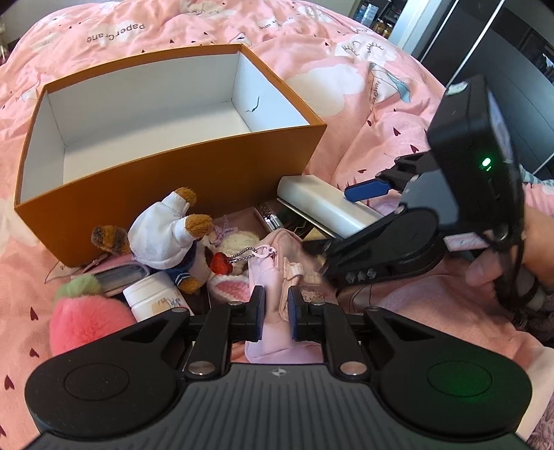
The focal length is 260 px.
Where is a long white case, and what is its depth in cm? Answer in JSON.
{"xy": [322, 204], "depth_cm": 26.7}
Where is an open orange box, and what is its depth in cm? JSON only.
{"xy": [194, 180], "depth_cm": 22.0}
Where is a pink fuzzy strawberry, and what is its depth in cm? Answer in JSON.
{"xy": [83, 322], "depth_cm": 13.8}
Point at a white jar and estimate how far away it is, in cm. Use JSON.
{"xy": [156, 301], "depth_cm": 17.7}
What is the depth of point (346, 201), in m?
0.272
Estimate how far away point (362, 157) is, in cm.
33.3
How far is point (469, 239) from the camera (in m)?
0.115
